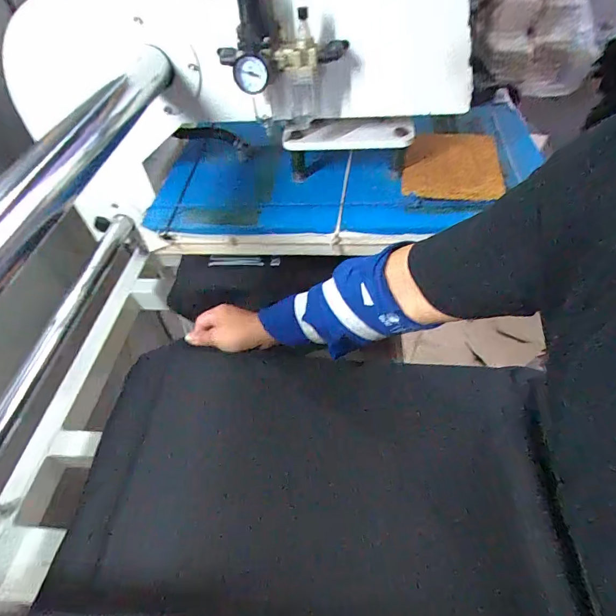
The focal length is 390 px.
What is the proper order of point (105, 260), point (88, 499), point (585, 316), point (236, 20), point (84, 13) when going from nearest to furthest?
point (585, 316), point (236, 20), point (84, 13), point (88, 499), point (105, 260)

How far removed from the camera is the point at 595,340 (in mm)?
360

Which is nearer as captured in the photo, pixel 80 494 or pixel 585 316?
pixel 585 316

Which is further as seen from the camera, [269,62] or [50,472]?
[50,472]

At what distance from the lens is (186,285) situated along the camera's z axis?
0.66m

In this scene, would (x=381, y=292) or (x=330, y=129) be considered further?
(x=330, y=129)

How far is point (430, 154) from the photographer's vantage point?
2.037ft

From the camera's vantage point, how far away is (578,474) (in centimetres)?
37.5

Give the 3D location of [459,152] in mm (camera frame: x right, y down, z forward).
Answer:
(245, -253, 630)

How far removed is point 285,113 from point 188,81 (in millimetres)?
145

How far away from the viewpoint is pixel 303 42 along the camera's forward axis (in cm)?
45.3

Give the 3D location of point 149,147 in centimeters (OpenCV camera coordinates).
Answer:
(-26.4, -26.9, 63.8)

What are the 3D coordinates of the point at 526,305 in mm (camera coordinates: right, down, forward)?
(211, -3, 377)

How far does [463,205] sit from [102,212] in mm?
630

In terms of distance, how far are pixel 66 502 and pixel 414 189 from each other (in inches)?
27.33

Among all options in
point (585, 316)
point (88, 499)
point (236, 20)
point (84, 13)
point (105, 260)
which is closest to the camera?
point (585, 316)

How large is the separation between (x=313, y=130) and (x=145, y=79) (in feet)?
0.85

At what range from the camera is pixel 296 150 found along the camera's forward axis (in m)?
0.58

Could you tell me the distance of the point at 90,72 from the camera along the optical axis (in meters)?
0.56

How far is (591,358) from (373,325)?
0.21 meters

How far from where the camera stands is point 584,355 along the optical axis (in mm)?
367

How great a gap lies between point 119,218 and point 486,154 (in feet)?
2.17

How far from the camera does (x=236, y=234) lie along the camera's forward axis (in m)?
0.57
